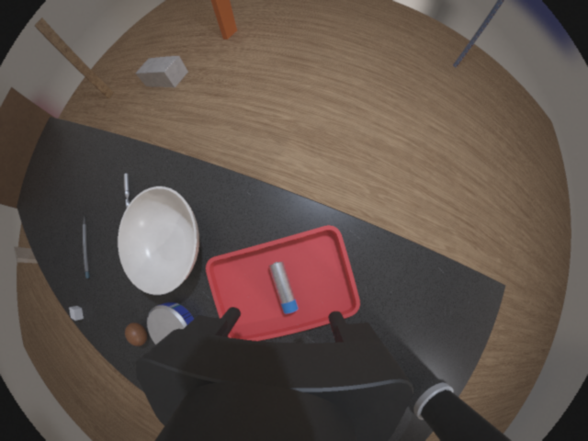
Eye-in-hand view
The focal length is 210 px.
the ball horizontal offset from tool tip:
Left 0.258 metres.
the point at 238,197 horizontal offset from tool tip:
Left 0.079 metres.
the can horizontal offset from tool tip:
Left 0.181 metres.
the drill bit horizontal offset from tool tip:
Left 0.317 metres.
